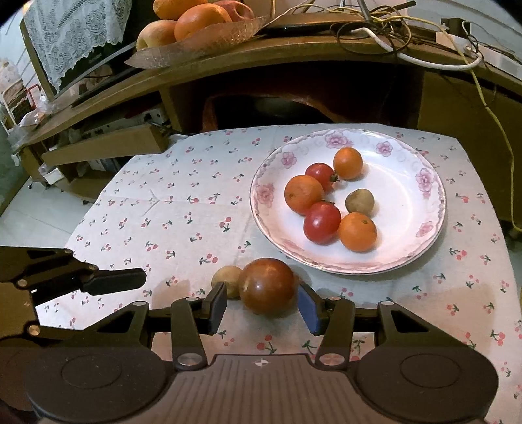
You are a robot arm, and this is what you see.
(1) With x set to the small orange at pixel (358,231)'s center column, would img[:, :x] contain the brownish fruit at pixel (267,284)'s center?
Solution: yes
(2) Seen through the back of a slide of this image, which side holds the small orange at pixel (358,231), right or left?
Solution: left
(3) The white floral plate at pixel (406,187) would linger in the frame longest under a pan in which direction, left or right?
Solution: right
